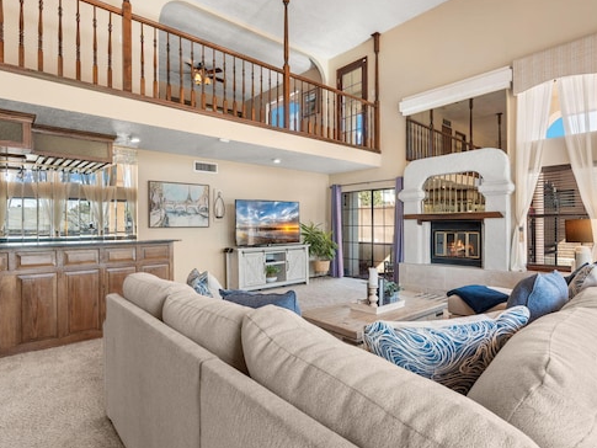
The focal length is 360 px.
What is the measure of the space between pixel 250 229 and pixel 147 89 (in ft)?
9.32

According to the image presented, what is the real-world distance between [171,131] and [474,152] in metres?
4.05

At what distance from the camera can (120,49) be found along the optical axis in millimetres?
4795

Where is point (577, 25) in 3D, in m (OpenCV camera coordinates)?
(3.37, -2.40, 4.08)

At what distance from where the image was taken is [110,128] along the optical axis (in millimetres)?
4178

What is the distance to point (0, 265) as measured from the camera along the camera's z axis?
10.7 feet

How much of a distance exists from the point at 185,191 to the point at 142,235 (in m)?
0.94

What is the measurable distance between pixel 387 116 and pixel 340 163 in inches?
49.2

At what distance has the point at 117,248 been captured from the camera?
388 centimetres

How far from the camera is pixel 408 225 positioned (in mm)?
5813

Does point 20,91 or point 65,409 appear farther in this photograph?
point 20,91

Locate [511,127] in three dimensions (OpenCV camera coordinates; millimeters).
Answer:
(2916, -1319, 4687)

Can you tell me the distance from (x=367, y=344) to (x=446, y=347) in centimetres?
21

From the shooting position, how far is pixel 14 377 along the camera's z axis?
2.82 meters

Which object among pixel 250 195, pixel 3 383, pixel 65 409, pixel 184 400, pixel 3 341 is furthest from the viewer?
pixel 250 195

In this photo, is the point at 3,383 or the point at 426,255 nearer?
the point at 3,383

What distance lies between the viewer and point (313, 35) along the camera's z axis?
6442mm

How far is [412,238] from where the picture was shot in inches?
226

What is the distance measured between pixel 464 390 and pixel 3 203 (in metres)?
5.12

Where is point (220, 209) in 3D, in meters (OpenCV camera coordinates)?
(-1.31, -0.24, 6.29)

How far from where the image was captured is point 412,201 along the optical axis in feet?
18.9

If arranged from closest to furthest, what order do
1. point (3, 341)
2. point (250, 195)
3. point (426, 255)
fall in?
point (3, 341) → point (426, 255) → point (250, 195)

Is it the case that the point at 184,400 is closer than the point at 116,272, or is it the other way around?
the point at 184,400
